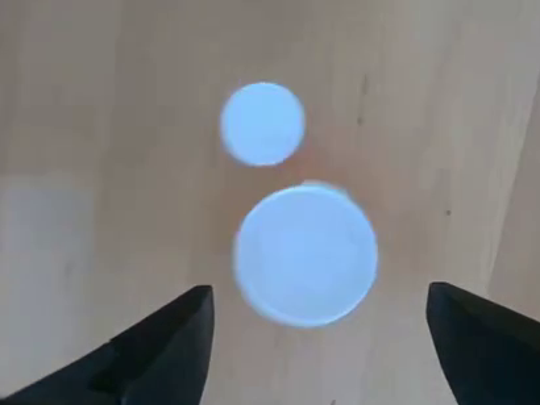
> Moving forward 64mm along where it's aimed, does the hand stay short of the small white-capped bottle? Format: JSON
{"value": false}
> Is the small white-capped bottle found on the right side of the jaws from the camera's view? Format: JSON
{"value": false}
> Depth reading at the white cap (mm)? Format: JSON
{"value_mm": 137}
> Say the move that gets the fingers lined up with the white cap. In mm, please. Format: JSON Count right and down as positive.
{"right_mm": -3, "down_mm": -2}
